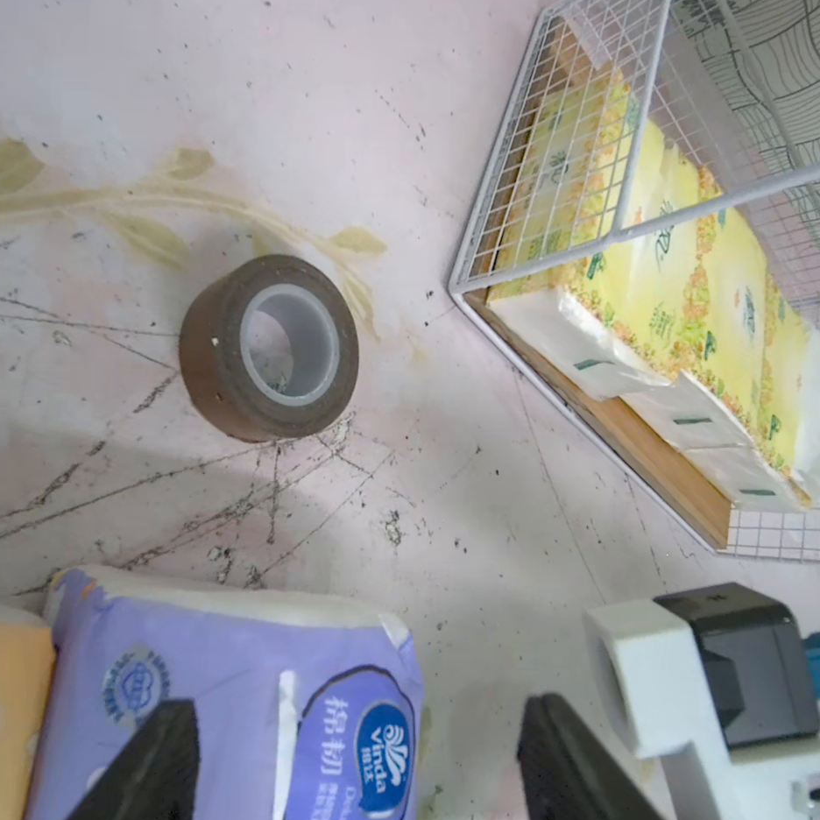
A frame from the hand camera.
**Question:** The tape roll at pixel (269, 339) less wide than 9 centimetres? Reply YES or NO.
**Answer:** YES.

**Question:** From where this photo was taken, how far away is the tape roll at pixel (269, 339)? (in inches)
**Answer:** 7.8 inches.

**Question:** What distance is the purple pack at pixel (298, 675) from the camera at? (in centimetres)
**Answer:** 14.7 centimetres.

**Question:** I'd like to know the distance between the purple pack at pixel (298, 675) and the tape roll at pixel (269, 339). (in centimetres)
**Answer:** 9.9 centimetres.

